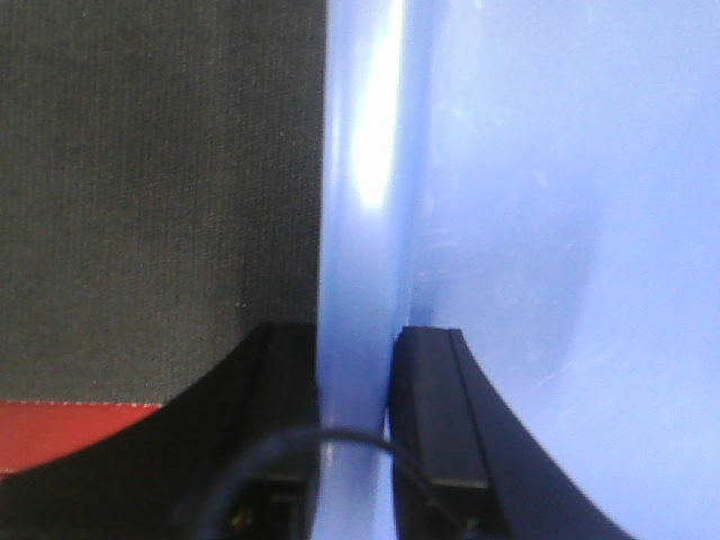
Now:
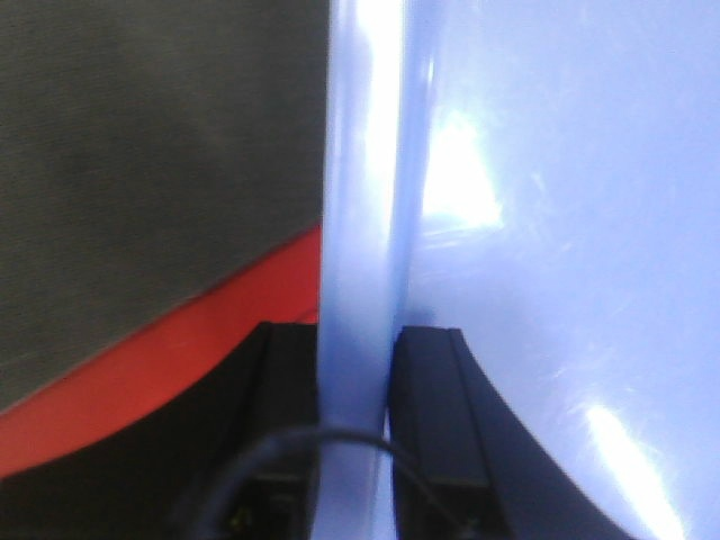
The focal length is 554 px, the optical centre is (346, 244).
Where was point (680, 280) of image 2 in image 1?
[683, 280]
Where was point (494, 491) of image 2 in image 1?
on the gripper
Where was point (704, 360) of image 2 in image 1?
[708, 360]
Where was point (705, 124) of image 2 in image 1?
[710, 122]
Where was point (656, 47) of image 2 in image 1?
[659, 45]
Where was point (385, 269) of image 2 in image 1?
[384, 270]
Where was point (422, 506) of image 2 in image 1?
on the gripper
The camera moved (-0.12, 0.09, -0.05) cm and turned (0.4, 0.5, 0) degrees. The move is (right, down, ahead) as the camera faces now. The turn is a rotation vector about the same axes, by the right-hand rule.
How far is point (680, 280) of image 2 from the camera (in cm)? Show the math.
Match in image 1: (683, 280)
Lens distortion: small
Corrected for the turn = (683, 280) rotated by (-0.4, -0.5, 0) degrees = (677, 284)
Shift in y = 284 - 280 = 4 px, too small to triangulate
Depth by eye ≈ 14.2 cm
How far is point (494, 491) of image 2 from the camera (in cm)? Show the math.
Match in image 1: it moves with the camera, so can't triangulate
Depth by eye ≈ 6.6 cm
